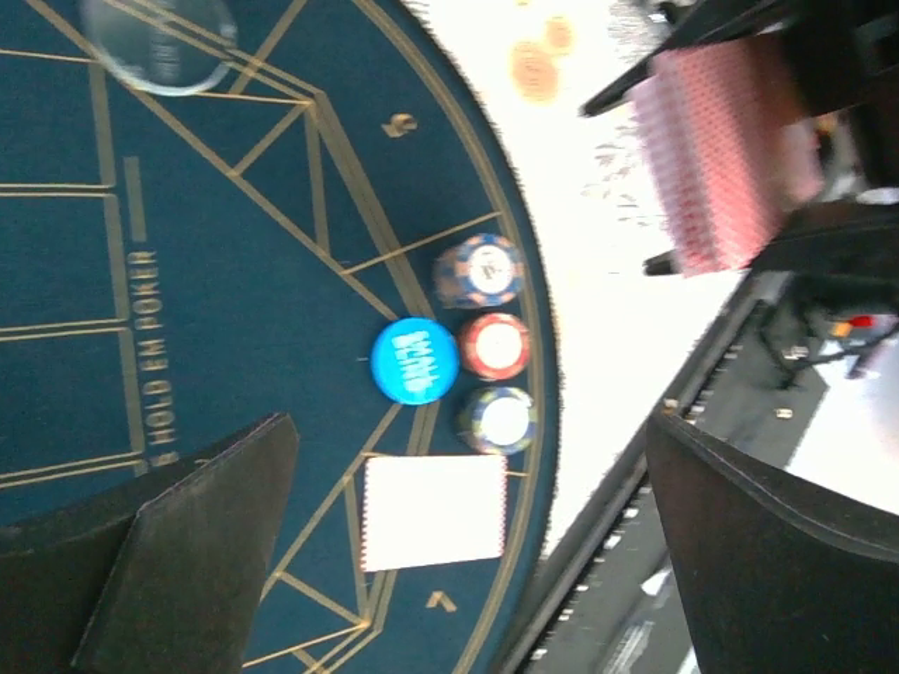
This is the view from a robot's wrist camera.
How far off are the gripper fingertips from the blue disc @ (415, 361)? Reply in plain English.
The separation between the fingertips and the blue disc @ (415, 361) measures 20.1 centimetres.
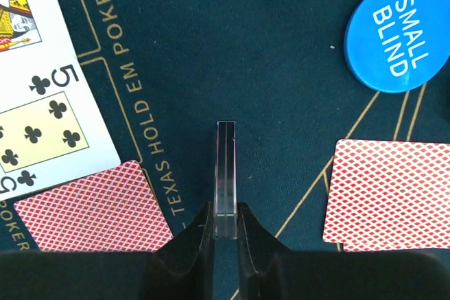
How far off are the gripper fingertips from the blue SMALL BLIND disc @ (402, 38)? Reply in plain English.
The separation between the fingertips and the blue SMALL BLIND disc @ (402, 38) measures 11.5 centimetres.
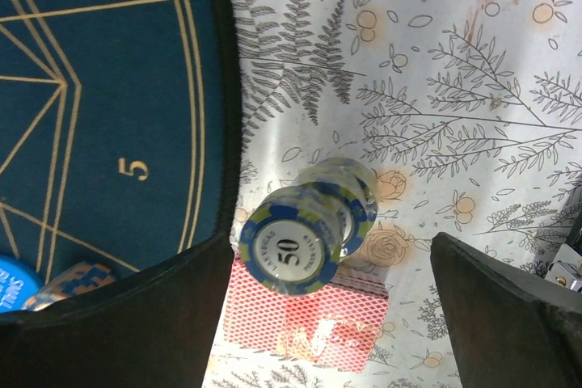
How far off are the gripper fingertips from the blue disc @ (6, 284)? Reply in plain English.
The separation between the fingertips and the blue disc @ (6, 284) measures 23.3 centimetres.
